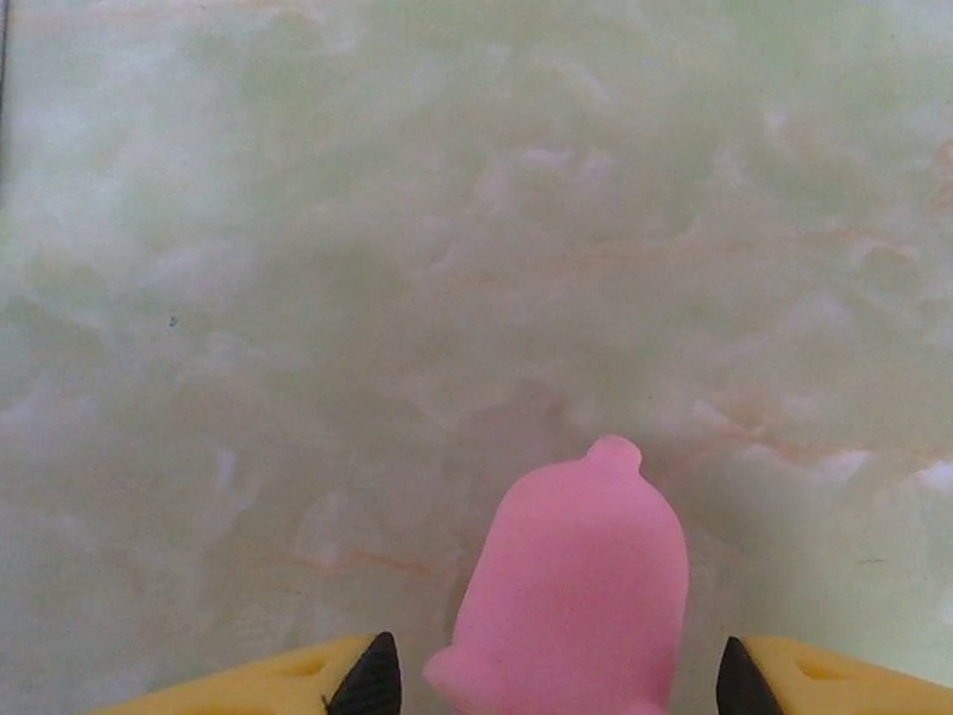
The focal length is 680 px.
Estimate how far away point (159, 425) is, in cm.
11.3
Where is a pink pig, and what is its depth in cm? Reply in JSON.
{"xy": [555, 674], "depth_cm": 8.2}
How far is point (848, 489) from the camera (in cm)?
11.3
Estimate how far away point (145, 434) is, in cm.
11.3
